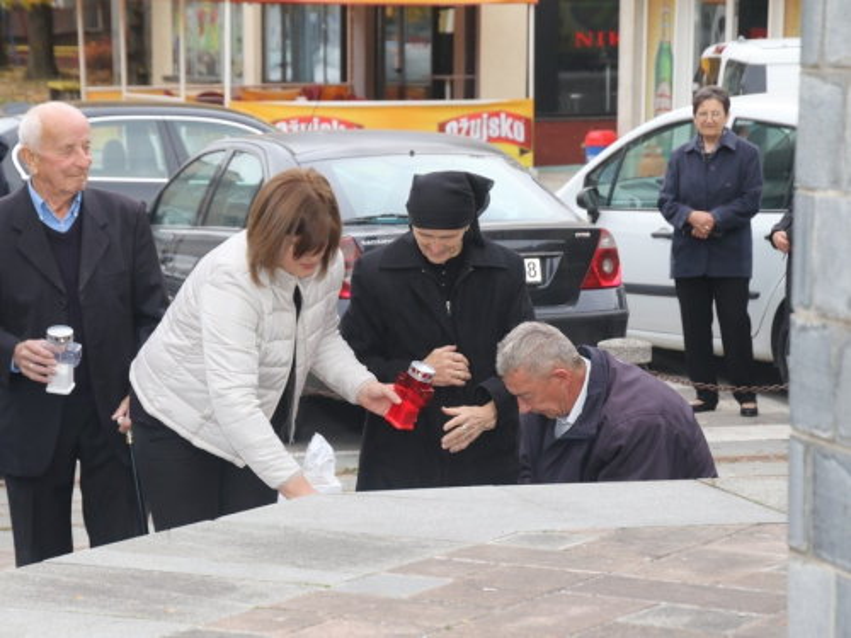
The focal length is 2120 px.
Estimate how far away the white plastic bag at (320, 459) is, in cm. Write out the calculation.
Endpoints: (316, 432), (330, 493)
Real size: about 18.8 cm
Apparent size = sqrt((330 - 316)^2 + (493 - 432)^2) = 63 px
Depth = focal length * real size / apparent size = 2120 * 18.8 / 63 = 632.6 cm
